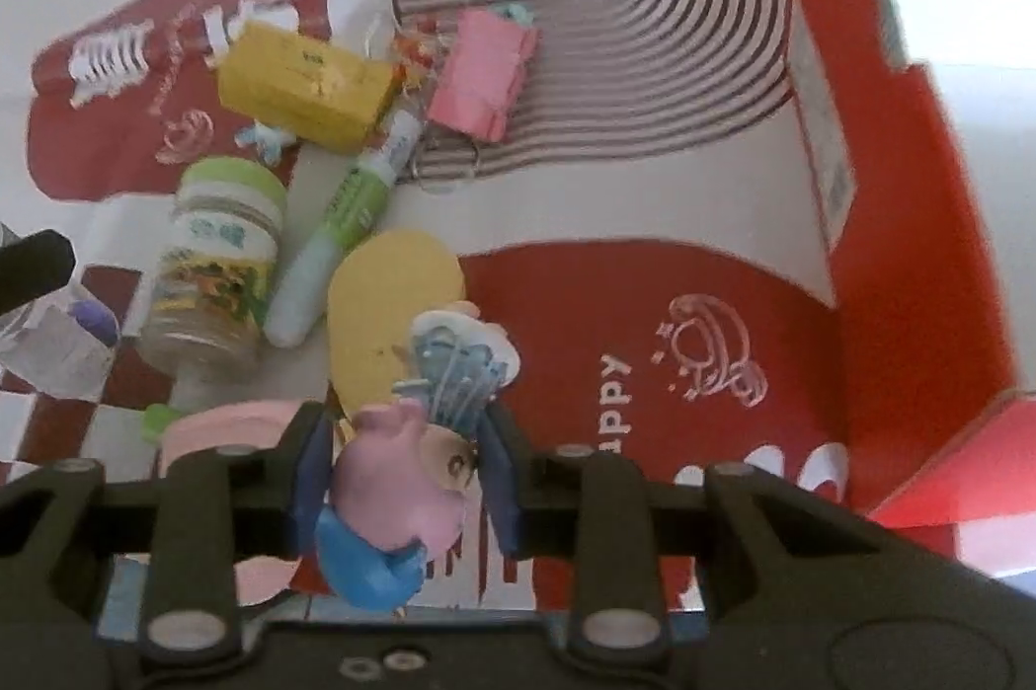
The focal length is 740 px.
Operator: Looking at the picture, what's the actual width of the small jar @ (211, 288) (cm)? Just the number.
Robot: 4.2
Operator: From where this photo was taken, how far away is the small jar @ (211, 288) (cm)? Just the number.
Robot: 25.3
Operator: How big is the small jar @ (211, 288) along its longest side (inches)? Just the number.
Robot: 3.3
